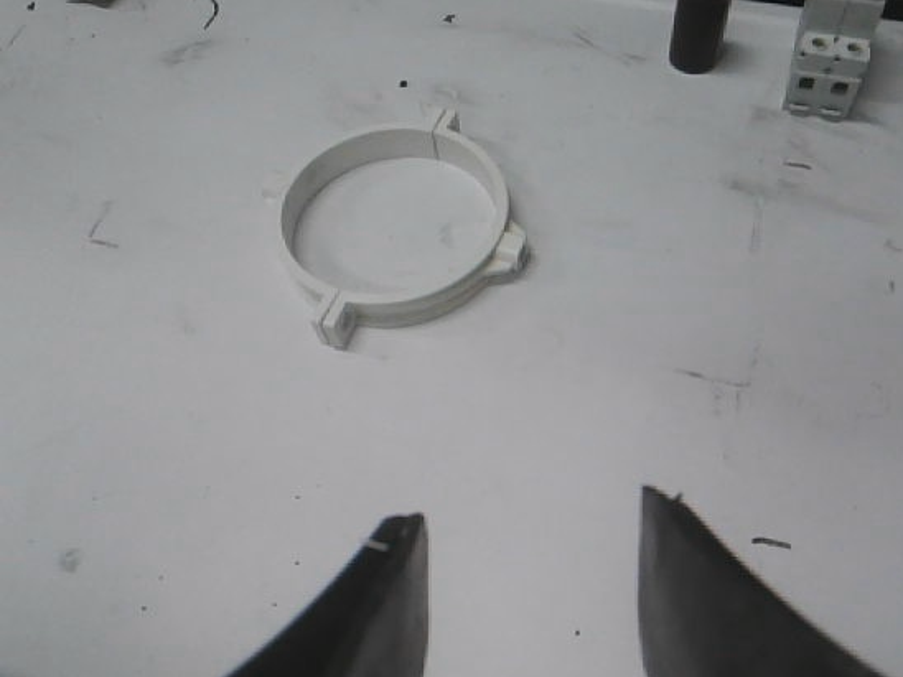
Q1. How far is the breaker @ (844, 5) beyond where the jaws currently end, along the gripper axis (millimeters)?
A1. Approximately 354 millimeters.

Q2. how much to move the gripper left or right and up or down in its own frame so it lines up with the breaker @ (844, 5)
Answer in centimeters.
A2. The gripper should go 15.8 centimeters right and 8.8 centimeters up.

